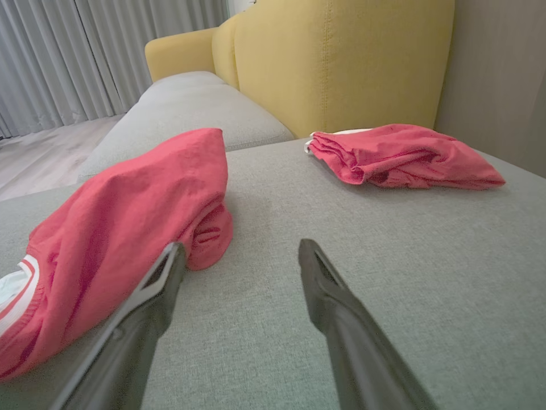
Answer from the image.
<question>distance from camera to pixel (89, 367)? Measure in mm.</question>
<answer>about 55 millimeters</answer>
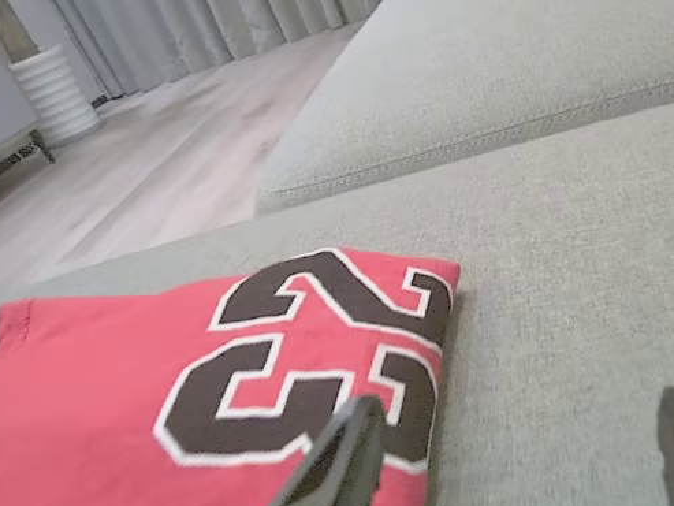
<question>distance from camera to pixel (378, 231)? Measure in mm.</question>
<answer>about 338 millimeters</answer>
